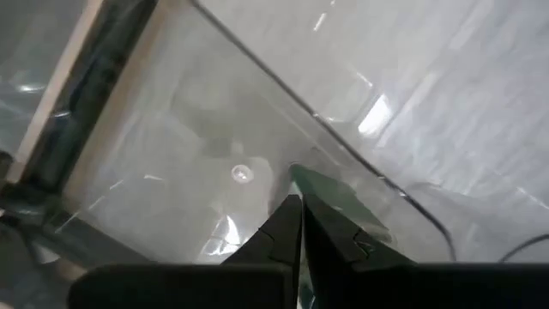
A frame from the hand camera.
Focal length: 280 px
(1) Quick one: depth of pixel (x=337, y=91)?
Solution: 7.8 in
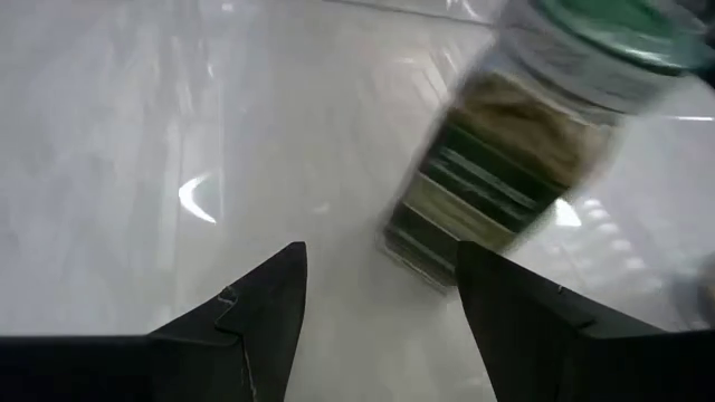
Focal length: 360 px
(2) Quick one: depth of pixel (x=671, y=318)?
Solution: 6.7 in
